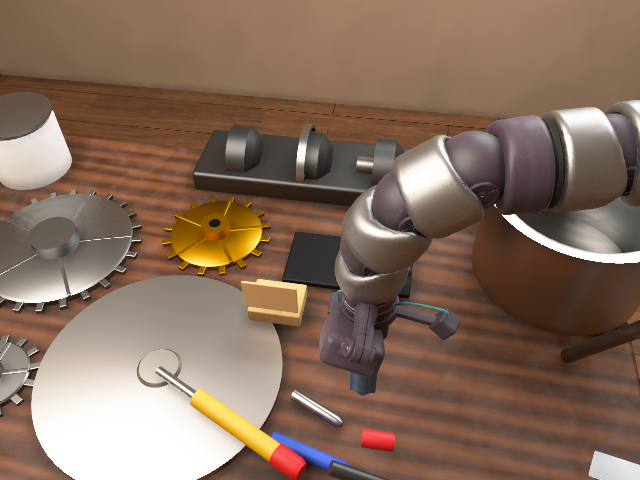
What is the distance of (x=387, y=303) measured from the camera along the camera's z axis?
0.66 m

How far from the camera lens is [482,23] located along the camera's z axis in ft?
8.57

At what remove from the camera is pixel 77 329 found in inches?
44.83

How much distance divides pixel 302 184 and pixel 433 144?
2.728 ft

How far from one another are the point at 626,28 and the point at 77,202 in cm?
231.2

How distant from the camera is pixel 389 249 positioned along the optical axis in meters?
0.57

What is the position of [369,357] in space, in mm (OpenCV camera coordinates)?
(50, 119, 608)

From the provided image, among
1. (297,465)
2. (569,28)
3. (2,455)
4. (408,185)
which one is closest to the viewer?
(408,185)

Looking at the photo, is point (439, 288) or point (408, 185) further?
point (439, 288)

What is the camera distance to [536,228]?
1.31 metres

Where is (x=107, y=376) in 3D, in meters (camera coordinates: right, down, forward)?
(-0.377, 0.242, 1.065)

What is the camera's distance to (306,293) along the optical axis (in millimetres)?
1173

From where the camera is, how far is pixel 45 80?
3.23 metres

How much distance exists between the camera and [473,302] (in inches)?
46.80

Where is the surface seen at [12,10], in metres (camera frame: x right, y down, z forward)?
(-1.524, -1.137, 2.976)

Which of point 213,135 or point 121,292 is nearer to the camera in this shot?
point 121,292

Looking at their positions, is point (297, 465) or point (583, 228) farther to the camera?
point (583, 228)

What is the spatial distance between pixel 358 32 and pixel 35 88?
68.62 inches

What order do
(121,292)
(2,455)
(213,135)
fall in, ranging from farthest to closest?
(213,135) → (121,292) → (2,455)

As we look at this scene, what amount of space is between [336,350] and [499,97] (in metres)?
2.50

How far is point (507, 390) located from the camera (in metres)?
1.05

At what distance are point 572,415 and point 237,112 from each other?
2345 millimetres

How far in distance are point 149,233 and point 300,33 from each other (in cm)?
176.6
